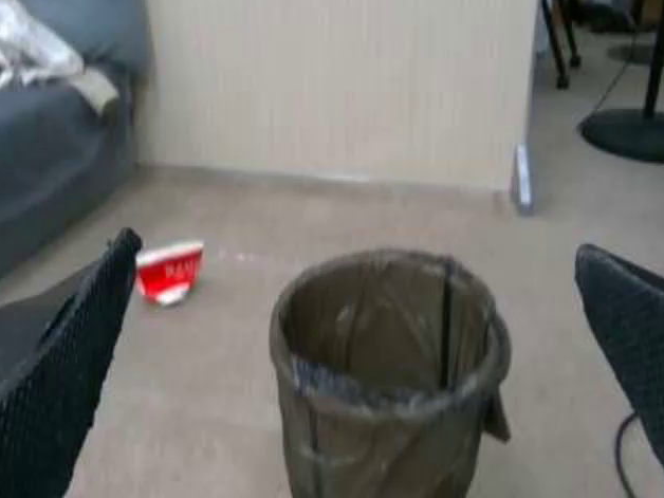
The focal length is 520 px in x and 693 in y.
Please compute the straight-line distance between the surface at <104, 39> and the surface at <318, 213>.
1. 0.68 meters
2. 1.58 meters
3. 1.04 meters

1

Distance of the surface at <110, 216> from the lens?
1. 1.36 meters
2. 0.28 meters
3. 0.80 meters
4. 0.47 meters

1

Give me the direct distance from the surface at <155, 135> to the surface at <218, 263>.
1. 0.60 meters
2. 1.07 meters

1

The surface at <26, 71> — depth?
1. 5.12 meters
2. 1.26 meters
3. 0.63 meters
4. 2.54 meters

2

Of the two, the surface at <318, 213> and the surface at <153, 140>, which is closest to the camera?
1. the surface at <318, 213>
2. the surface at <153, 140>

1

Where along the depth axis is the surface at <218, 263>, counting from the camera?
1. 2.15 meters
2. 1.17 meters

2

